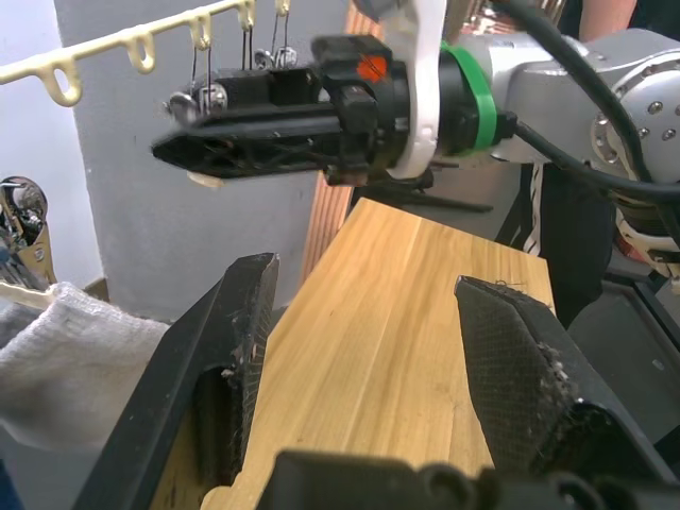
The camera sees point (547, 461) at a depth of 6cm.
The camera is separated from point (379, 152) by 18cm.
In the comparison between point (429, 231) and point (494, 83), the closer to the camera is point (494, 83).
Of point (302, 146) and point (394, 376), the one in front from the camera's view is point (302, 146).
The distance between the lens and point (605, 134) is 19cm.
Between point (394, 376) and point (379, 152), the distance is 26cm.
